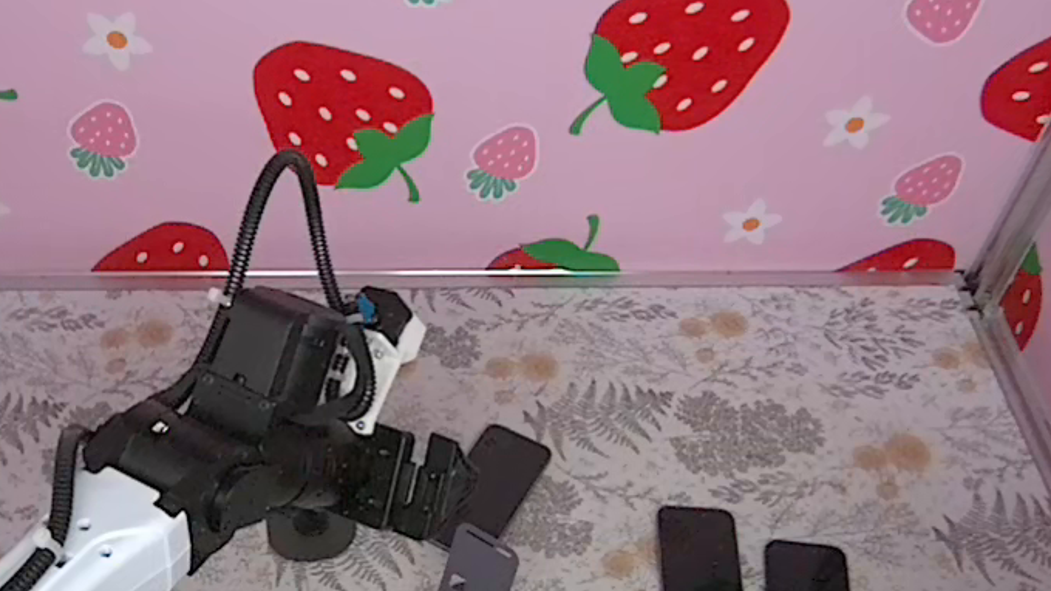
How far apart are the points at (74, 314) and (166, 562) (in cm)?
71.7
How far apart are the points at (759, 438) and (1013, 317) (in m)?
0.376
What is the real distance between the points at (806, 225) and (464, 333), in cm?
39.4
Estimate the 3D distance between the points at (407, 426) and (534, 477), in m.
0.138
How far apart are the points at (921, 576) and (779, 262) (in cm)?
40.5
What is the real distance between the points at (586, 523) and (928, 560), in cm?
30.7
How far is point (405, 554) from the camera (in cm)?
102.0
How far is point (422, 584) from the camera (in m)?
1.004
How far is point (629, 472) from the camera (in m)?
1.078
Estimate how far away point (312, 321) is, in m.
0.625
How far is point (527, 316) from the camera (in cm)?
121.2
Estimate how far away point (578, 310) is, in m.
1.215
